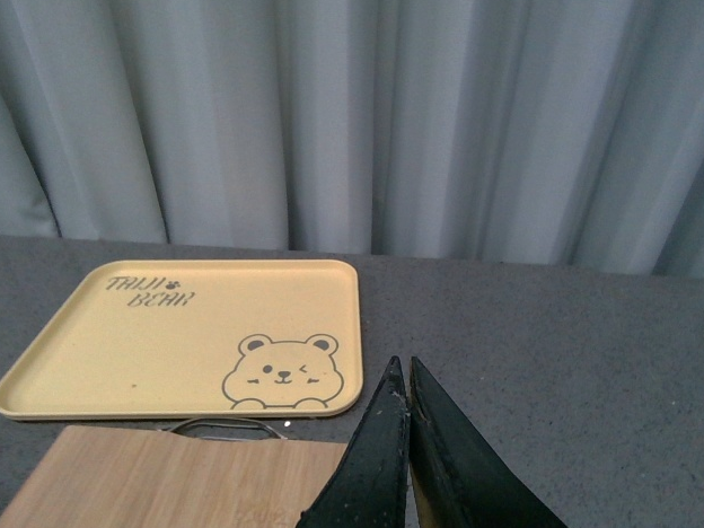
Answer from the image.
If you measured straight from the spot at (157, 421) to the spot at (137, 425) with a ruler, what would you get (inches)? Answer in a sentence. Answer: The spot at (157, 421) and the spot at (137, 425) sit about 0.6 inches from each other.
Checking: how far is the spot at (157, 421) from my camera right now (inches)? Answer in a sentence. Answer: In camera coordinates, the spot at (157, 421) has a depth of 14.2 inches.
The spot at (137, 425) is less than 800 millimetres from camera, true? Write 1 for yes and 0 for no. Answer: 1
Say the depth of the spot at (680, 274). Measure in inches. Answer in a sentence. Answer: In camera coordinates, the spot at (680, 274) has a depth of 23.2 inches.
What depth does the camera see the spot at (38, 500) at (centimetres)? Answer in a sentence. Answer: The spot at (38, 500) sits 29.4 centimetres from the camera.
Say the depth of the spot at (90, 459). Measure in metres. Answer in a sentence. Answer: The spot at (90, 459) appears at a camera distance of 0.318 metres.
